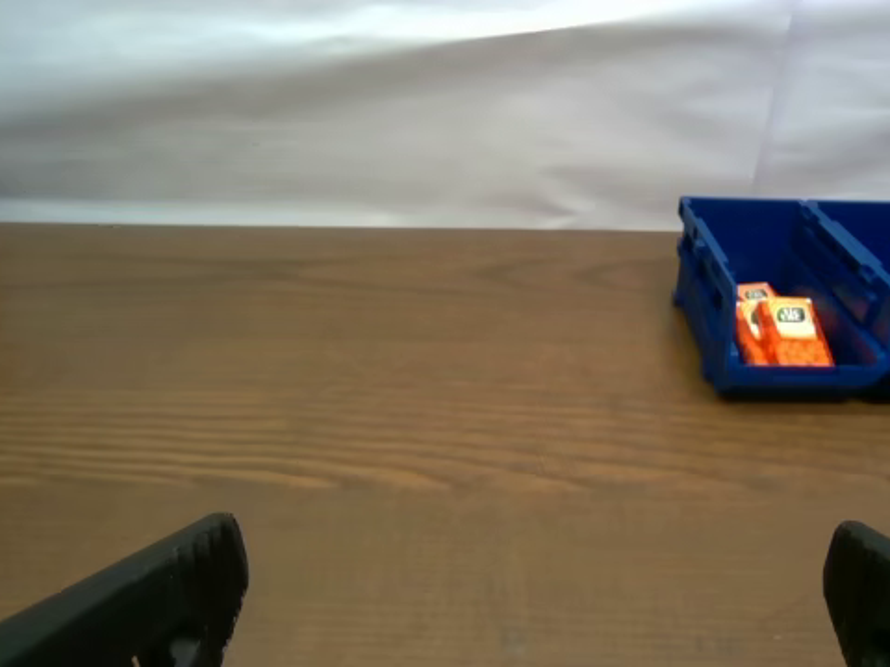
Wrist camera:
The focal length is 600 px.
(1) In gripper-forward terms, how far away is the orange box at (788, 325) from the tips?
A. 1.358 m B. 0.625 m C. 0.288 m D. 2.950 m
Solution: C
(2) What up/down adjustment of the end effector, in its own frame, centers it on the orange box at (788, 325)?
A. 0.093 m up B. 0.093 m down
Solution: B
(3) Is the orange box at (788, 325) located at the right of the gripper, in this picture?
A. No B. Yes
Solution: B
